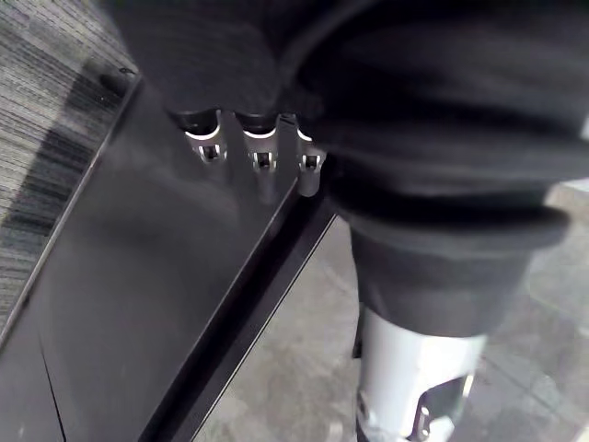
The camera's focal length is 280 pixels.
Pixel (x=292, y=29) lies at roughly 0.052 metres from the camera.
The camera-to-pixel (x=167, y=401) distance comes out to 0.203 metres.
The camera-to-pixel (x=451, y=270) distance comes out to 0.057 metres.
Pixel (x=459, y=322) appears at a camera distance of 0.061 metres.
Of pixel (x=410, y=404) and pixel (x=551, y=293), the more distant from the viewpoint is pixel (x=551, y=293).
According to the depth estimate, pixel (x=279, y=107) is 0.074 metres from the camera.
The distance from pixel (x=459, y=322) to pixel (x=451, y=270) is 0.013 metres.
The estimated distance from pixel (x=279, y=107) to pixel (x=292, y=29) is 0.023 metres.
